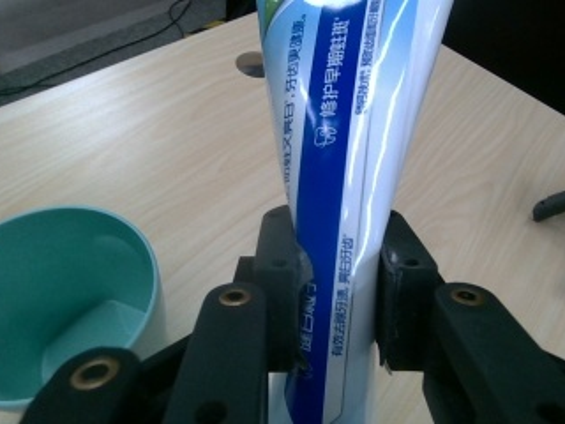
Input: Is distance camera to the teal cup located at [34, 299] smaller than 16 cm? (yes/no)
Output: No
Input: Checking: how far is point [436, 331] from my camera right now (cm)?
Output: 6.9
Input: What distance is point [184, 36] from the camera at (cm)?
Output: 164.1
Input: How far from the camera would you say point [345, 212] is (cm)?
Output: 8.2
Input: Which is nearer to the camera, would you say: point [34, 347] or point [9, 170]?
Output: point [34, 347]
